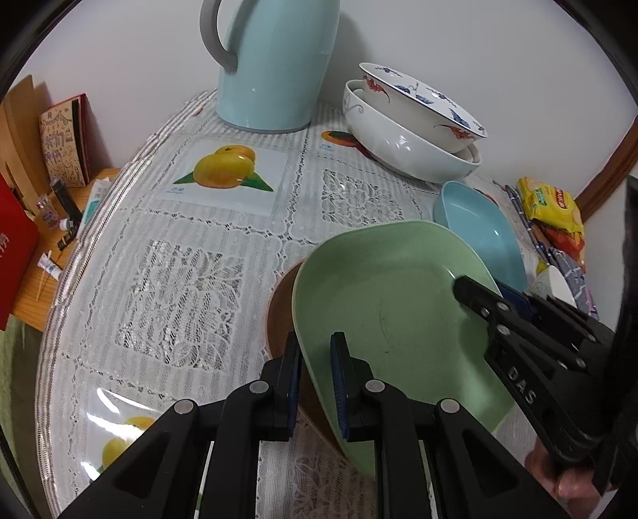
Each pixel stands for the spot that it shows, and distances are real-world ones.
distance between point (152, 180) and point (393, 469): 24 centimetres
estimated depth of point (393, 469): 4 centimetres
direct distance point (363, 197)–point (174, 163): 18 centimetres
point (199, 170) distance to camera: 19 centimetres
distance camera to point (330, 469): 11 centimetres
